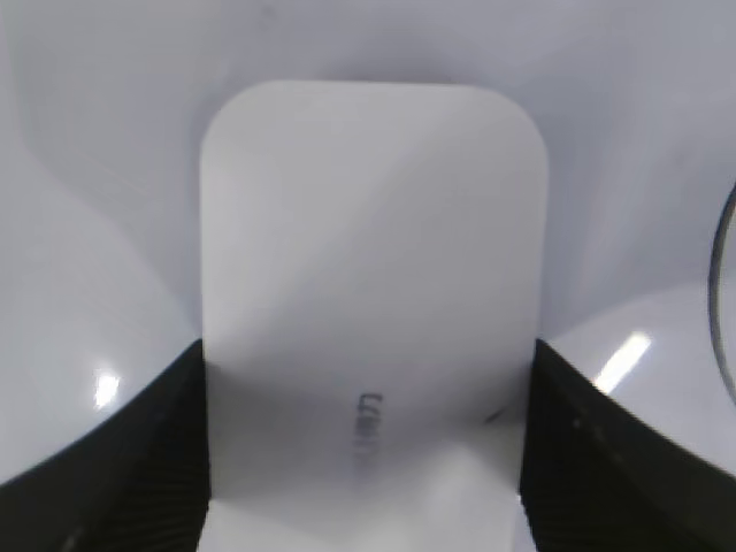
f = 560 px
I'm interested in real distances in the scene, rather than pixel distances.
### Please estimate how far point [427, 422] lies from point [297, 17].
9.0 cm

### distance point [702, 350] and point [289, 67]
12.9 cm

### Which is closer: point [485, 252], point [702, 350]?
Point [485, 252]

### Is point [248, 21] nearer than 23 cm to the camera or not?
Yes

